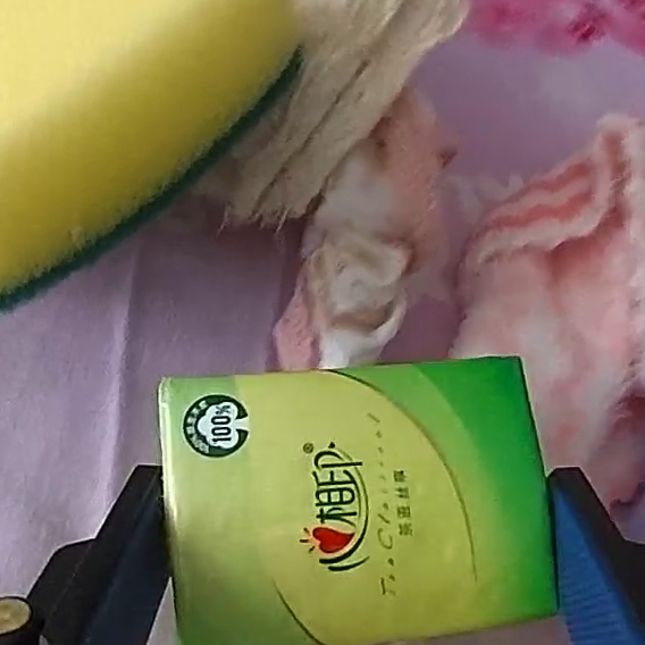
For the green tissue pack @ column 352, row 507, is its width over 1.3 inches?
yes
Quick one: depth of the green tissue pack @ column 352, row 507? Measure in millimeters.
It's roughly 108 millimeters from the lens.
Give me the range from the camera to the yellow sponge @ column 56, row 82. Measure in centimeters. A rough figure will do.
Depth: 9 centimeters.
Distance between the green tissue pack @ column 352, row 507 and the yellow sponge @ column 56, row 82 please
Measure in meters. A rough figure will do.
Around 0.08 meters.
